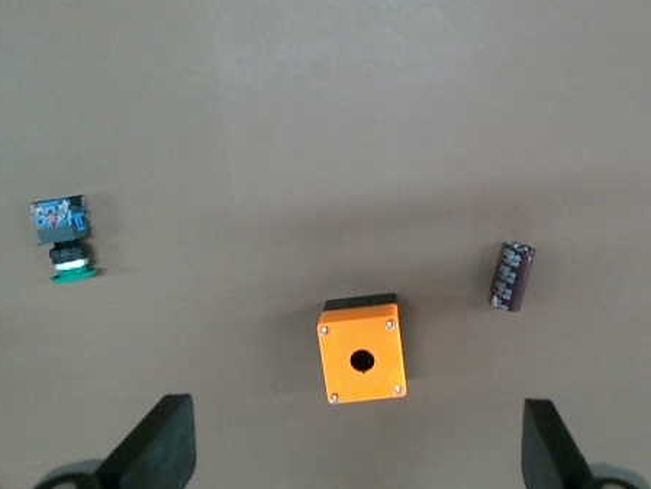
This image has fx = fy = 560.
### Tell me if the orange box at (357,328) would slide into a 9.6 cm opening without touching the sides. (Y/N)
Y

